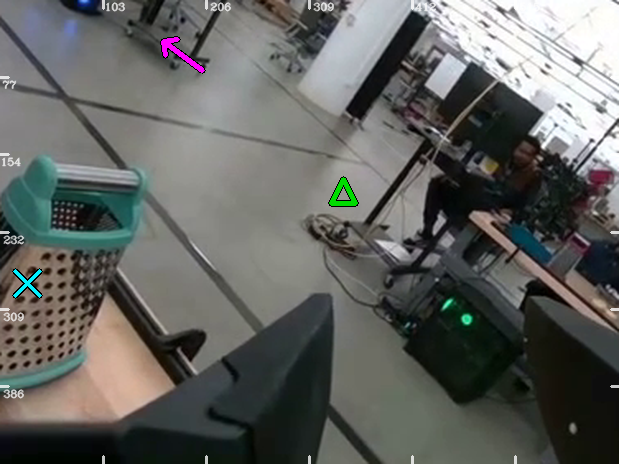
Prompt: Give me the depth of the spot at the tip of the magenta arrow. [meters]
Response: 5.36m

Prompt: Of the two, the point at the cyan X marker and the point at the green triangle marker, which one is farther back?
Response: the point at the green triangle marker

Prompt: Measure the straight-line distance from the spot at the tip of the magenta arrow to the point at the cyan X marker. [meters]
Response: 5.29m

